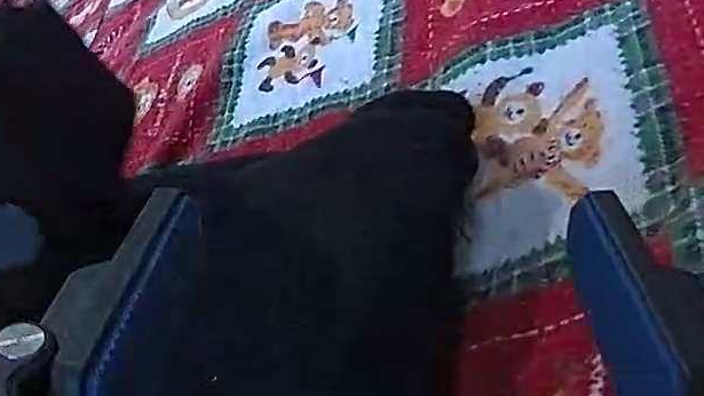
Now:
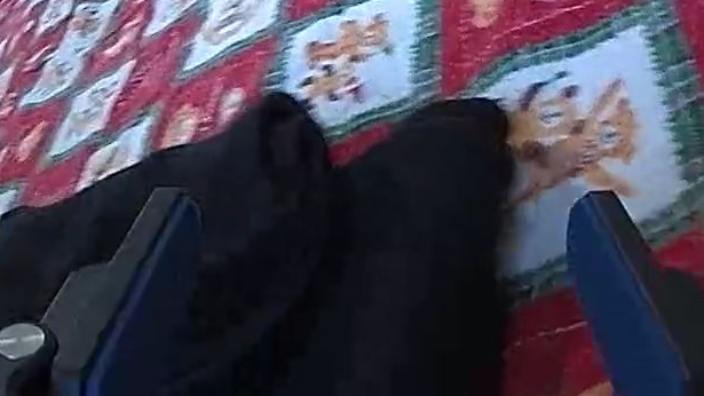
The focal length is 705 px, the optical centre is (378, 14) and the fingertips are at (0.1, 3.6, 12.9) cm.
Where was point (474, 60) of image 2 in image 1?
[439, 49]
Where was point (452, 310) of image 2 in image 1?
[408, 310]
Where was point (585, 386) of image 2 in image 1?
out of view
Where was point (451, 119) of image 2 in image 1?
[421, 110]
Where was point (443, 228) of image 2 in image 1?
[403, 223]
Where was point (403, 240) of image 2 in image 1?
[363, 235]
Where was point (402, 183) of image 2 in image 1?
[364, 174]
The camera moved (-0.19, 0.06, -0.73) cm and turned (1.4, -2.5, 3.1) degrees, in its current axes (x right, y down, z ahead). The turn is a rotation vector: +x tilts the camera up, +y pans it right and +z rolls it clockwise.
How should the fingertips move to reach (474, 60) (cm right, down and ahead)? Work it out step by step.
Same point in image 1: (439, 49)
Lens distortion: small
Corrected for the turn = (439, 49) rotated by (-1.4, 2.5, -3.1) degrees = (473, 62)
Disparity in y = 62 - 60 = 2 px, too small to triangulate
Depth ≈ 26.1 cm
Right of the camera = (x - centre x) * depth / focal length = (474 - 378) * 26.1 / 705 = 3.6 cm
Down from the camera = (y - centre y) * depth / focal length = (60 - 14) * 26.1 / 705 = 1.7 cm
From the fingertips = (right, down, depth) - fingertips = (3.6, 1.7, 26.1) - (0.1, 3.6, 12.9) = (3.5, -1.9, 13.2) cm
Between the fingers? no
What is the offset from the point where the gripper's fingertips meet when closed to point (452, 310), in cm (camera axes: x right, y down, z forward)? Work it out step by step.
Same point in image 1: (408, 310)
Lens distortion: too large to triangulate
Depth ≈ 16.1 cm
Right of the camera ≈ 1.8 cm
Down from the camera ≈ 7.2 cm
From the fingertips = (right, down, depth) - fingertips = (1.8, 7.2, 16.1) - (0.1, 3.6, 12.9) = (1.7, 3.6, 3.2) cm
Between the fingers? no
